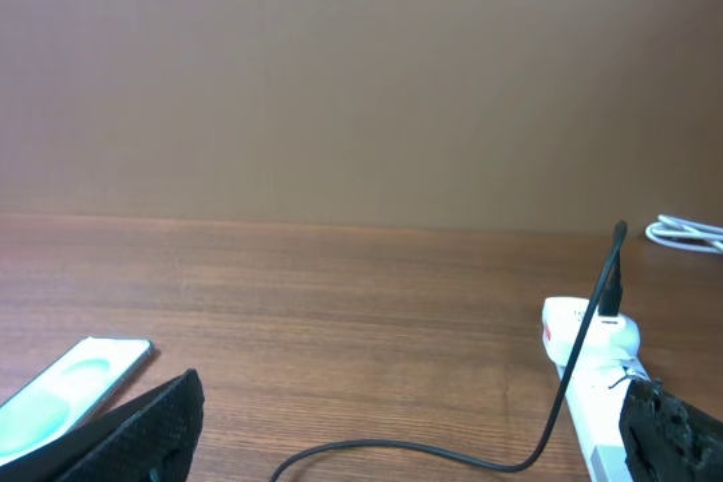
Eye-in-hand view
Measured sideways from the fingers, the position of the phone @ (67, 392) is 27 centimeters left.
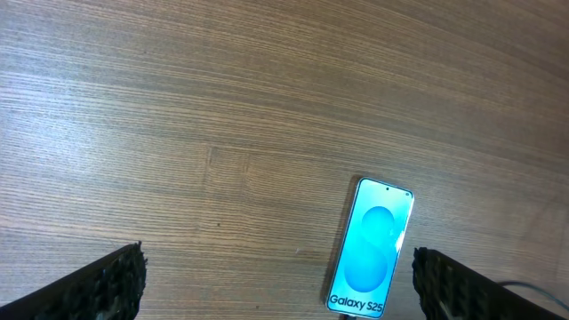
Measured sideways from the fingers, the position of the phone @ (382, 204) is 11 centimeters right.
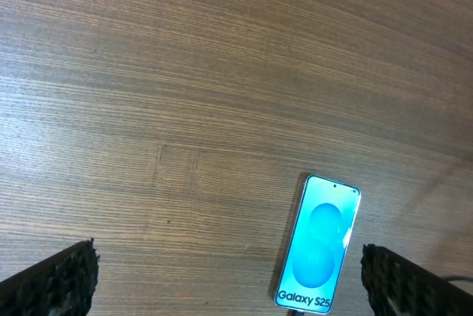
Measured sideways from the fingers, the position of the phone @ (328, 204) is 10 centimeters right.
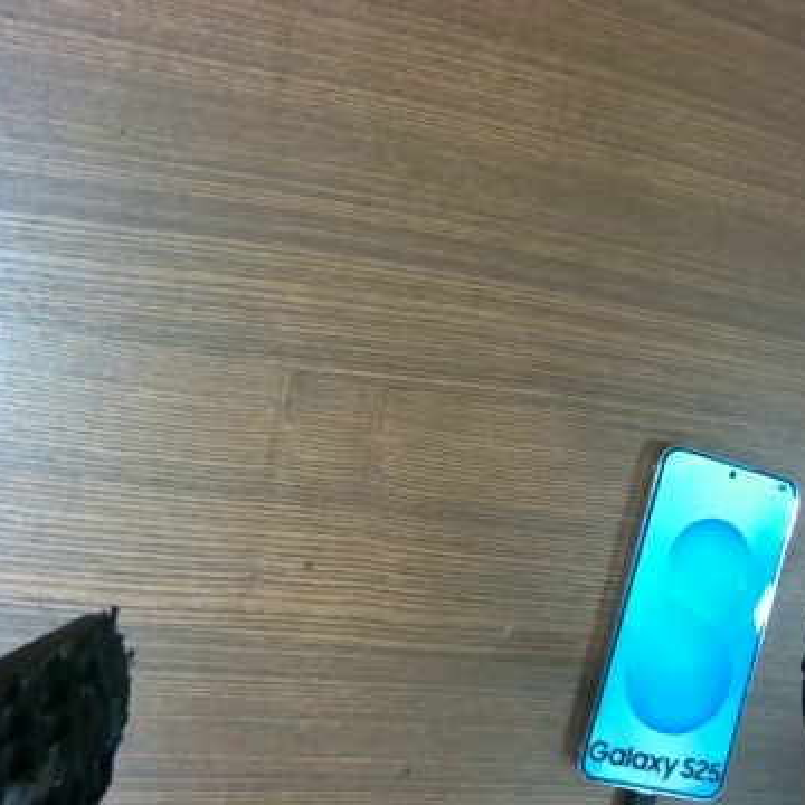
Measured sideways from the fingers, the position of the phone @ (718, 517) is 10 centimeters right.
